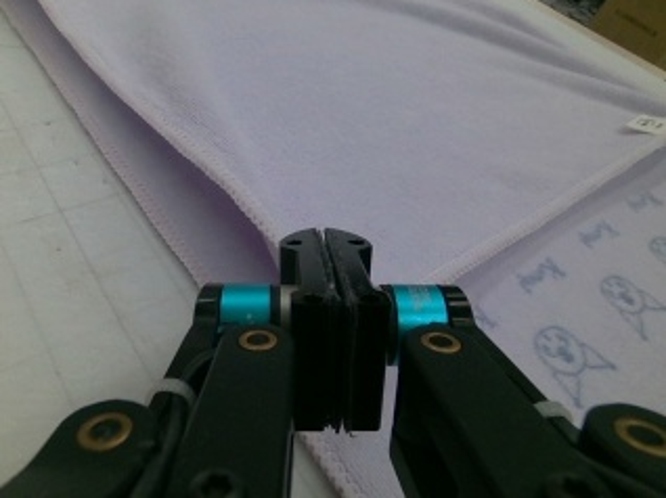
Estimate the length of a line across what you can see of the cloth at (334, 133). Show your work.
Physical size ≈ 28.5 cm
Opposite edges: (12, 19), (569, 217)
Size in pixels = √((569 − 12)² + (217 − 19)²) = 591 px
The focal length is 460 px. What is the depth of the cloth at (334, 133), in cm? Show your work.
Distance from the camera = focal length × physical size / size in pixels = 460 × 28.5 / 591 = 22.2 cm
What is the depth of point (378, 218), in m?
0.185
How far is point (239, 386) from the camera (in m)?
0.062
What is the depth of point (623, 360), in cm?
16.5
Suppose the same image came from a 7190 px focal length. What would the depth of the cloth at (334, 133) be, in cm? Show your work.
Distance from the camera = focal length × physical size / size in pixels = 7190 × 28.5 / 591 = 346.7 cm
